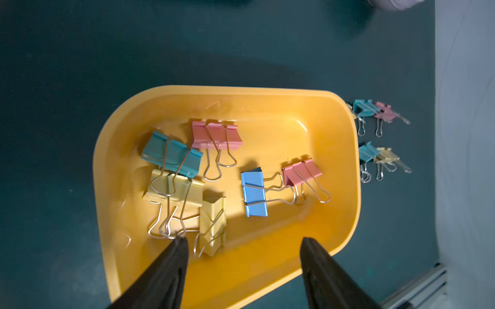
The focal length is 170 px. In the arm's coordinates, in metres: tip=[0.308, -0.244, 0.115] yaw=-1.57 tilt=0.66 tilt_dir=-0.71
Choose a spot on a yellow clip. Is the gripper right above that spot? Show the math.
Yellow clip: pixel (212, 224)
Going straight down, the gripper lands at: (206, 204)
Offset right in the image ~ 0.005 m
Offset up in the image ~ -0.018 m
Image right, in the arm's axes = (cos(yaw), sin(yaw)) = (cos(-1.57), sin(-1.57)) = (0.001, -1.000)
Image up, in the arm's axes = (-sin(yaw), cos(yaw)) = (1.000, 0.001)
Move = offset right * image right + offset up * image up = 0.005 * (0.001, -1.000) + (-0.018) * (1.000, 0.001) = (-0.018, -0.005) m
Target = tip + move = (0.308, -0.244) + (-0.018, -0.005) = (0.290, -0.249) m
Length of the move = sqrt((-0.018)**2 + (-0.005)**2) = 0.019 m
Lined up (within 0.02 m)? 0.019 < 0.02, so yes
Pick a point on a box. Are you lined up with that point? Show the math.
Box: pixel (268, 256)
Going straight down, the gripper lands at: (206, 204)
Offset right in the image ~ 0.057 m
Offset up in the image ~ -0.050 m
Image right, in the arm's axes = (cos(yaw), sin(yaw)) = (cos(-1.57), sin(-1.57)) = (0.001, -1.000)
Image up, in the arm's axes = (-sin(yaw), cos(yaw)) = (1.000, 0.001)
Move = offset right * image right + offset up * image up = 0.057 * (0.001, -1.000) + (-0.050) * (1.000, 0.001) = (-0.050, -0.057) m
Target = tip + move = (0.308, -0.244) + (-0.050, -0.057) = (0.258, -0.301) m
Length of the move = sqrt((-0.050)**2 + (-0.057)**2) = 0.076 m
Lined up (within 0.02 m)? 0.076 >= 0.02, so no
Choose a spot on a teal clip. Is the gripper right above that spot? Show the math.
Teal clip: pixel (171, 156)
Going straight down, the gripper lands at: (206, 204)
Offset right in the image ~ -0.033 m
Offset up in the image ~ 0.045 m
Image right, in the arm's axes = (cos(yaw), sin(yaw)) = (cos(-1.57), sin(-1.57)) = (0.001, -1.000)
Image up, in the arm's axes = (-sin(yaw), cos(yaw)) = (1.000, 0.001)
Move = offset right * image right + offset up * image up = -0.033 * (0.001, -1.000) + 0.045 * (1.000, 0.001) = (0.045, 0.033) m
Target = tip + move = (0.308, -0.244) + (0.045, 0.033) = (0.353, -0.211) m
Length of the move = sqrt(0.045**2 + 0.033**2) = 0.056 m
Lined up (within 0.02 m)? 0.056 >= 0.02, so no
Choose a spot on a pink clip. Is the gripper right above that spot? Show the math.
Pink clip: pixel (217, 135)
Going straight down, the gripper lands at: (206, 204)
Offset right in the image ~ 0.011 m
Offset up in the image ~ 0.065 m
Image right, in the arm's axes = (cos(yaw), sin(yaw)) = (cos(-1.57), sin(-1.57)) = (0.001, -1.000)
Image up, in the arm's axes = (-sin(yaw), cos(yaw)) = (1.000, 0.001)
Move = offset right * image right + offset up * image up = 0.011 * (0.001, -1.000) + 0.065 * (1.000, 0.001) = (0.065, -0.011) m
Target = tip + move = (0.308, -0.244) + (0.065, -0.011) = (0.373, -0.255) m
Length of the move = sqrt(0.065**2 + (-0.011)**2) = 0.066 m
Lined up (within 0.02 m)? 0.066 >= 0.02, so no
